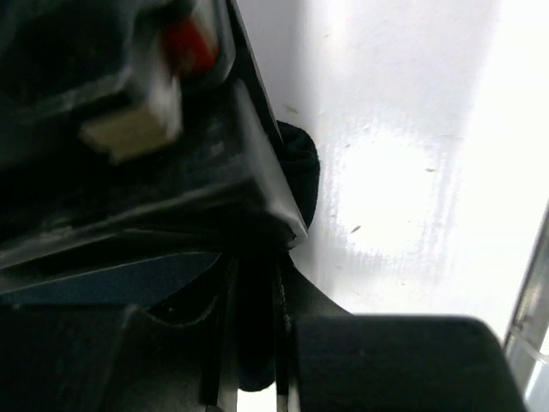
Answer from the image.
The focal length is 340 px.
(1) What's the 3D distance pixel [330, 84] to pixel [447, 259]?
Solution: 9.1 cm
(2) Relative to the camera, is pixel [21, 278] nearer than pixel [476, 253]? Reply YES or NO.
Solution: YES
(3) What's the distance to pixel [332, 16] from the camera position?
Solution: 12.3 cm
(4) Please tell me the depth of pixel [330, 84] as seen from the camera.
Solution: 13.1 cm
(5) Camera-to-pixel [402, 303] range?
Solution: 15.6 cm
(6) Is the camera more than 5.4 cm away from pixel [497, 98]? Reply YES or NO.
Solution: YES
